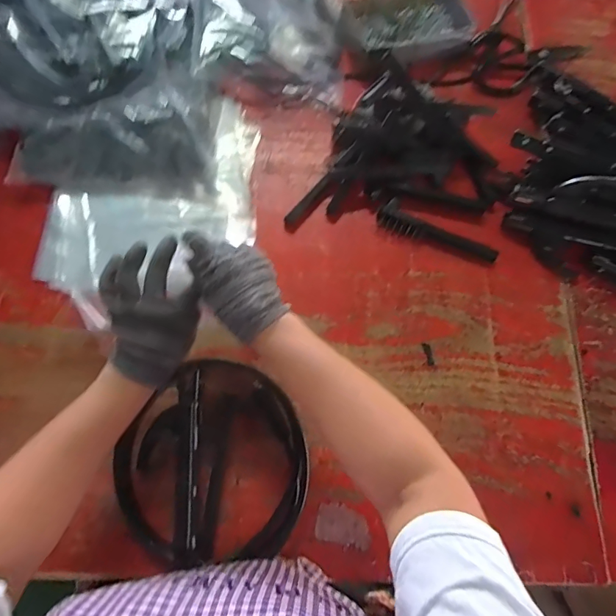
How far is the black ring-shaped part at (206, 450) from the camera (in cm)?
51.3
